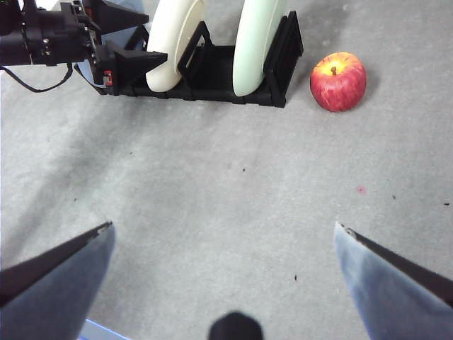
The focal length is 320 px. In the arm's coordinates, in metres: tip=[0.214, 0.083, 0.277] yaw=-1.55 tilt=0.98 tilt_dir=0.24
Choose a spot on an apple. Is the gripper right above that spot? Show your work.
Apple: at (338, 76)
Where the gripper would land: (306, 320)
Offset right in the image ~ 0.083 m
Offset up in the image ~ 0.270 m
Image right, in the arm's axes = (cos(yaw), sin(yaw)) = (cos(-1.55), sin(-1.55)) = (0.021, -1.000)
Image up, in the arm's axes = (-sin(yaw), cos(yaw)) = (1.000, 0.021)
Move = offset right * image right + offset up * image up = 0.083 * (0.021, -1.000) + 0.270 * (1.000, 0.021) = (0.272, -0.077) m
New position = tip + move = (0.214, 0.083) + (0.272, -0.077) = (0.486, 0.006) m
Distance to move = sqrt(0.272**2 + (-0.077)**2) = 0.283 m
Lined up (within 0.02 m)? 0.283 >= 0.02, so no
